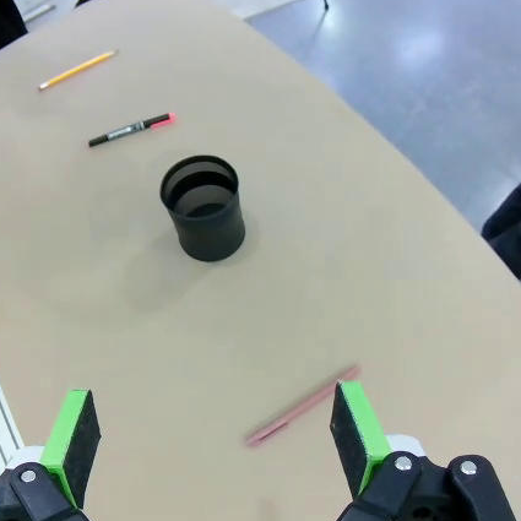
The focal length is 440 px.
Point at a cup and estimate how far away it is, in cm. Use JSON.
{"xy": [200, 197], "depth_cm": 51.9}
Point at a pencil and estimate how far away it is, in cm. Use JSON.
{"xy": [104, 57], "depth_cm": 72.4}
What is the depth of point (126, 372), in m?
0.484
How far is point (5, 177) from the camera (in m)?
0.639
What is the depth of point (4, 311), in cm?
53.8
